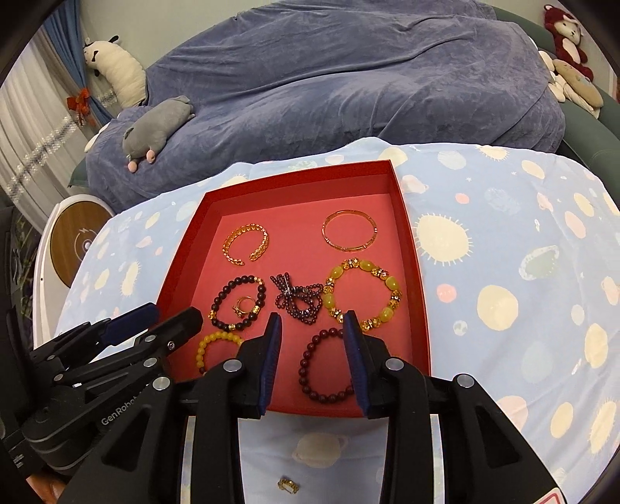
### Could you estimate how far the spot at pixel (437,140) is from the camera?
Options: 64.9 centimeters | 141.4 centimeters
64.9 centimeters

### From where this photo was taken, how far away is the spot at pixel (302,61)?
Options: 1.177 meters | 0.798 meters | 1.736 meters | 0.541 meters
0.798 meters

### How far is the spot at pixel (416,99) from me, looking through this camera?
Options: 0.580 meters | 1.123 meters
0.580 meters

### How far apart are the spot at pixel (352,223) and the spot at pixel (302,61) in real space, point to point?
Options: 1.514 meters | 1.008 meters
1.008 meters

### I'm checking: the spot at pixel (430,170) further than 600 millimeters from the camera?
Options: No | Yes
No

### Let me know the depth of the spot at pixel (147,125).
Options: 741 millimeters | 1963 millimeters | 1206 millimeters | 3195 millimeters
741 millimeters

